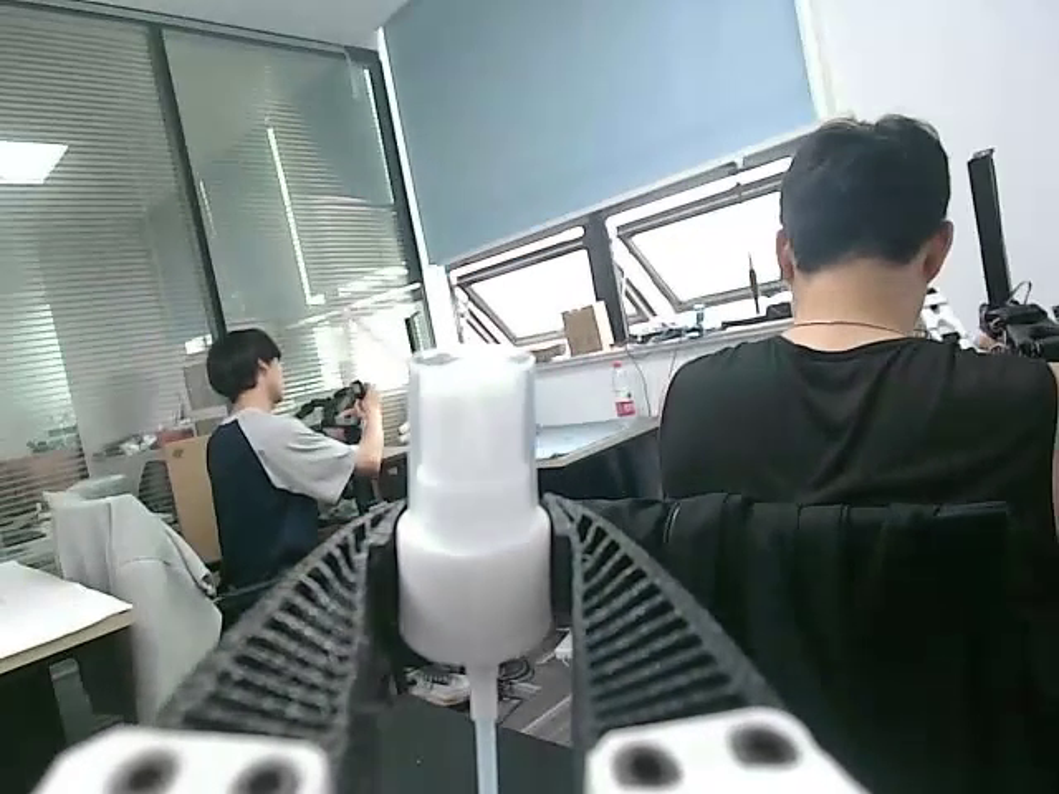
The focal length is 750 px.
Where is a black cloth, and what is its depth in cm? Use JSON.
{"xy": [267, 521], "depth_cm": 199.4}
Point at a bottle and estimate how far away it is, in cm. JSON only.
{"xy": [619, 381], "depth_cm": 265.2}
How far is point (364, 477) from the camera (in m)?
2.111
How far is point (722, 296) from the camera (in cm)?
285.5
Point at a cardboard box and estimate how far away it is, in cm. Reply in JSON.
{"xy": [586, 326], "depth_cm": 300.5}
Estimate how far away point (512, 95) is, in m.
3.157
